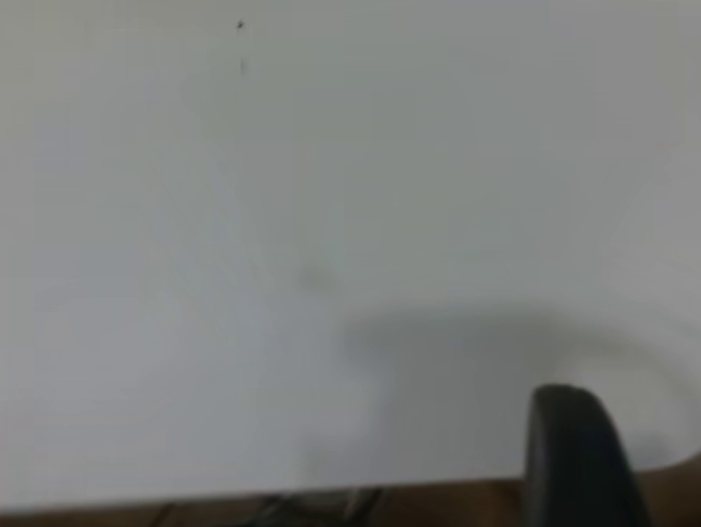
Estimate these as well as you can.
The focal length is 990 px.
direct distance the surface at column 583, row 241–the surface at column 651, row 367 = 6.3cm.
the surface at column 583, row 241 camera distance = 45.0cm.
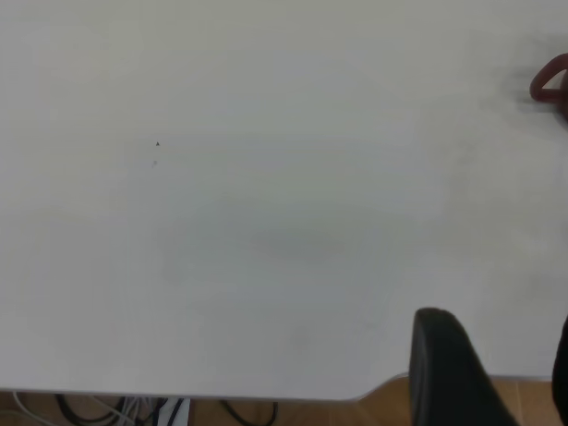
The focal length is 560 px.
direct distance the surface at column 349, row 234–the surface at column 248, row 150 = 12.6cm.
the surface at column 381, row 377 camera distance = 44.1cm.
